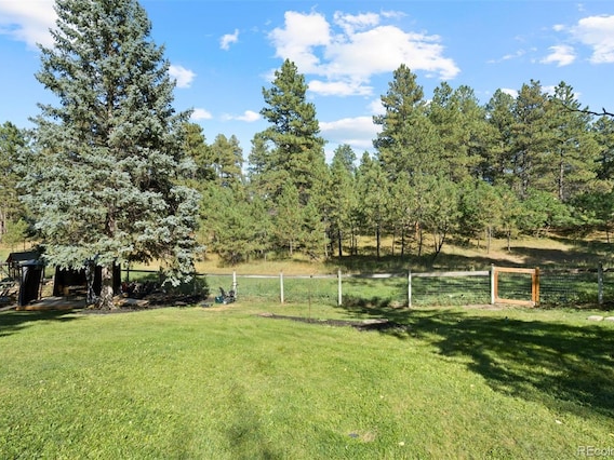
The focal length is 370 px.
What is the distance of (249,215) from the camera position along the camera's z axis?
29.0 metres

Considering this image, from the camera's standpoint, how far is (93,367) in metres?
5.70

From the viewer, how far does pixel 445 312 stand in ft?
37.1

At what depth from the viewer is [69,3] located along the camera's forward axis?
1258 cm

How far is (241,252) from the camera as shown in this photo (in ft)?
91.3

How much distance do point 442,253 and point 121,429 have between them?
31.5 metres

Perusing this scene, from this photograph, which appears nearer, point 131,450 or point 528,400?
point 131,450

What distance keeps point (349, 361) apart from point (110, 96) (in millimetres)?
12847

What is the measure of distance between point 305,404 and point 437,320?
644 cm

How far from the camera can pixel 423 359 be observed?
21.4 feet

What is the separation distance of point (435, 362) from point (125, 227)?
1143 centimetres

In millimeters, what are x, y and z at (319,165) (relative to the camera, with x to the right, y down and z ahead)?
(999, -5218, 30066)

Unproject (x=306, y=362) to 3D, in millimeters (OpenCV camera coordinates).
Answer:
(-11, 2249, 6285)

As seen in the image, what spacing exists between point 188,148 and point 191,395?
106 feet

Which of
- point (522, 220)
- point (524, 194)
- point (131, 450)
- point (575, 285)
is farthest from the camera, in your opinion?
point (524, 194)

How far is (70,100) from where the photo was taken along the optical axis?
41.9 feet

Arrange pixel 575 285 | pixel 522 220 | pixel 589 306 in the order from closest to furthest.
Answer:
pixel 589 306
pixel 575 285
pixel 522 220

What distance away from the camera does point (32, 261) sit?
14.2 metres

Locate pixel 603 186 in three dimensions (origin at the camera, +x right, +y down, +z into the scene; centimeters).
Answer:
(3115, -459, 3935)

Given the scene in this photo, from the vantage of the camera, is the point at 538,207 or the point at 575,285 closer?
the point at 575,285

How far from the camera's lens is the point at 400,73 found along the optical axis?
136 feet

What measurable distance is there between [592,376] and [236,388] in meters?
5.15

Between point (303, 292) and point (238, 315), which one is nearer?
point (238, 315)
